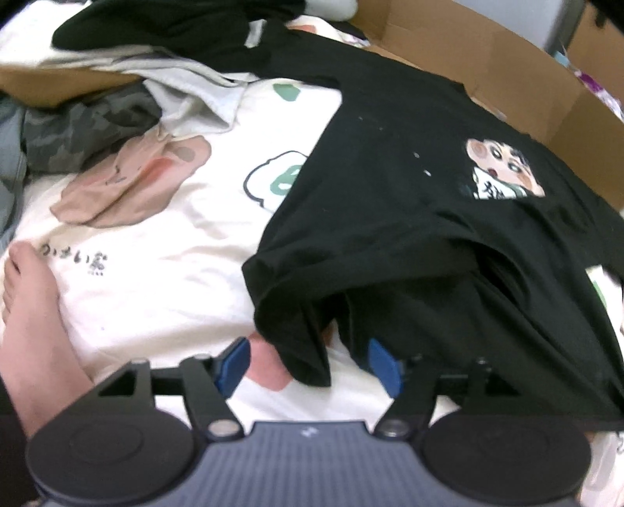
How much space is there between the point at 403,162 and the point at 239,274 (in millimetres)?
217

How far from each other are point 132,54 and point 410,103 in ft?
1.345

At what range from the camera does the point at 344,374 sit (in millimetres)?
203

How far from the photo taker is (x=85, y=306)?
0.198m

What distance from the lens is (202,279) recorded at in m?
0.225

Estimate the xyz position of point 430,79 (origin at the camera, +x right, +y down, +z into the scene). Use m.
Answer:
(0.236, -0.376, 0.448)

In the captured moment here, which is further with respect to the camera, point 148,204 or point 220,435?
point 148,204

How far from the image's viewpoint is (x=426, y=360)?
93 millimetres

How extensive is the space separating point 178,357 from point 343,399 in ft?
0.420

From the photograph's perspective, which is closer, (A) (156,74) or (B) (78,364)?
(B) (78,364)

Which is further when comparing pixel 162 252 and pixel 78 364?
pixel 162 252

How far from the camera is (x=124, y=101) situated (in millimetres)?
251

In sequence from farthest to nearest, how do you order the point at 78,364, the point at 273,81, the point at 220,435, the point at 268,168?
the point at 273,81, the point at 268,168, the point at 78,364, the point at 220,435

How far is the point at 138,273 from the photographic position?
0.732 ft

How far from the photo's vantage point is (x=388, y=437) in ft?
0.176

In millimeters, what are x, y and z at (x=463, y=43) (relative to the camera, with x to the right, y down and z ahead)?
(351, -520, 440)

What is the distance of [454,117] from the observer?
393 millimetres

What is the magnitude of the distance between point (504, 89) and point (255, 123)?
0.559m

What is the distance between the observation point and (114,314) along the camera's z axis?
0.657ft

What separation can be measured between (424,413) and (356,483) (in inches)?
1.21

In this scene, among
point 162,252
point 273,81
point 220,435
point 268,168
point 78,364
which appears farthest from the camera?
point 273,81

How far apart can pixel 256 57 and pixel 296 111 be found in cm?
13.7

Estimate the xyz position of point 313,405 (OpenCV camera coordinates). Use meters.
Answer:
(0.001, 0.098, 0.191)
